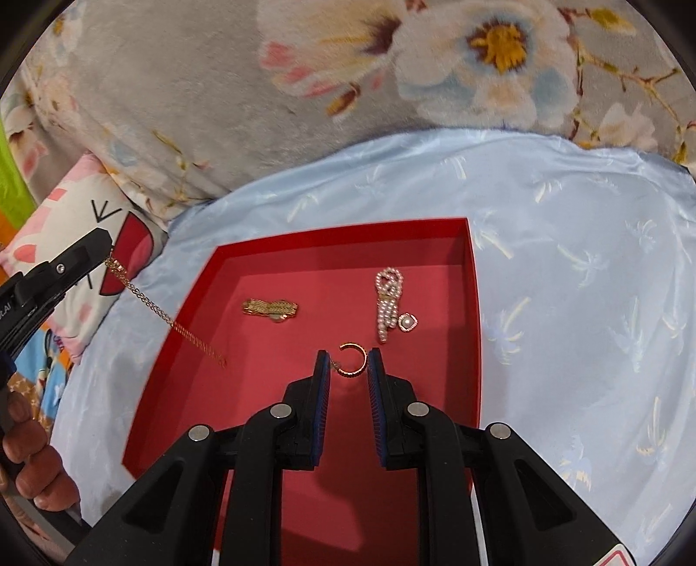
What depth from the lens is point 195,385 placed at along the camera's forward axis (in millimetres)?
215

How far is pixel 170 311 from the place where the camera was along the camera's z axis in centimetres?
30.4

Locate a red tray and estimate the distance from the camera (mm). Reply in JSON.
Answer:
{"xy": [339, 233], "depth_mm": 212}

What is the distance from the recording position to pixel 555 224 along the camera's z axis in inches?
7.12

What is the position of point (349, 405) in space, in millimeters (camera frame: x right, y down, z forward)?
(0, 75, 169)

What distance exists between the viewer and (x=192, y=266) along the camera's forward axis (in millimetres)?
330

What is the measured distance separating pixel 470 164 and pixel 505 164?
0.040 m

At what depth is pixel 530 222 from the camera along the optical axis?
0.192 metres

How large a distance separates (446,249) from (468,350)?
8.0 cm

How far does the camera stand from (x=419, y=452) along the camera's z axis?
65mm

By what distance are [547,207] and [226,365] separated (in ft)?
1.065

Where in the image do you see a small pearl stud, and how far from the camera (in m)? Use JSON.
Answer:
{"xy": [408, 322], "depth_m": 0.188}

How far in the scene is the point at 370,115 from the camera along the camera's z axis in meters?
0.279

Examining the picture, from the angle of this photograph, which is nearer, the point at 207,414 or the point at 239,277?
the point at 207,414

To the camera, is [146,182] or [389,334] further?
[146,182]

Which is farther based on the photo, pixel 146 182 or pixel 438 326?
pixel 146 182

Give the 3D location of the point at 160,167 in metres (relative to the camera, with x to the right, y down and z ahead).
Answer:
(-0.346, -0.229, 0.363)

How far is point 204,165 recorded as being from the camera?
0.364 m

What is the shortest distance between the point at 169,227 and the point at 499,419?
645mm

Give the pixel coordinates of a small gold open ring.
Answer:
(364, 364)
